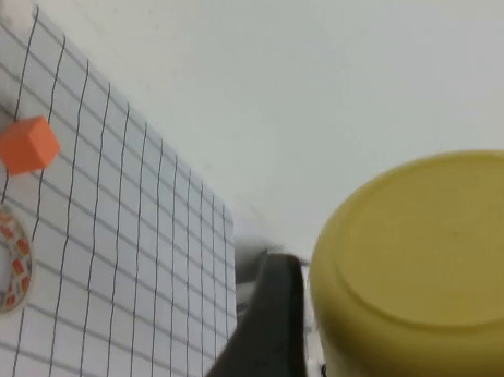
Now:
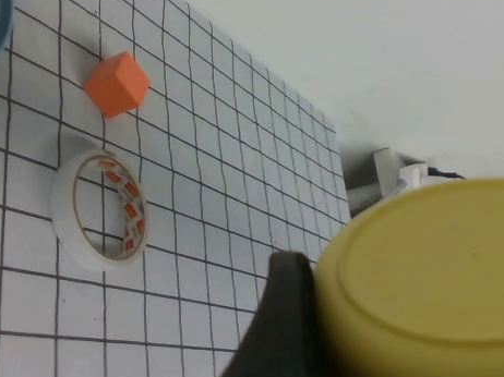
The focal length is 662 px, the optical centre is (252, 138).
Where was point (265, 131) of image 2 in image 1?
[165, 212]
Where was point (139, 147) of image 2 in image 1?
[37, 207]
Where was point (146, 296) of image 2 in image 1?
[18, 355]
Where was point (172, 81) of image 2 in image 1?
[82, 151]
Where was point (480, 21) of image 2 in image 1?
[372, 139]
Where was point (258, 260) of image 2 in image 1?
[137, 337]
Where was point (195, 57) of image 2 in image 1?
[108, 132]
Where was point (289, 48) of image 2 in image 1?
[199, 138]
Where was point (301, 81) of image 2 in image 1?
[207, 170]
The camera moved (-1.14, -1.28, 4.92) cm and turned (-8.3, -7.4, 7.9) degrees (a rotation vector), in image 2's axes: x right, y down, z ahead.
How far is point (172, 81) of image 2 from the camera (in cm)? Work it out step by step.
Same point in image 1: (82, 151)
Lens distortion: small
Corrected for the turn = (82, 151) rotated by (8.3, 7.4, -7.9) degrees = (167, 73)
Parallax in y = 73 - 81 = -8 px, too small to triangulate
Estimated depth ≈ 67.2 cm
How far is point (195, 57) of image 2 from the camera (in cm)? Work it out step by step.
Same point in image 1: (108, 132)
Lens distortion: small
Corrected for the turn = (108, 132) rotated by (8.3, 7.4, -7.9) degrees = (188, 50)
Parallax in x = 188 - 195 = -7 px, too small to triangulate
Estimated depth ≈ 73.4 cm
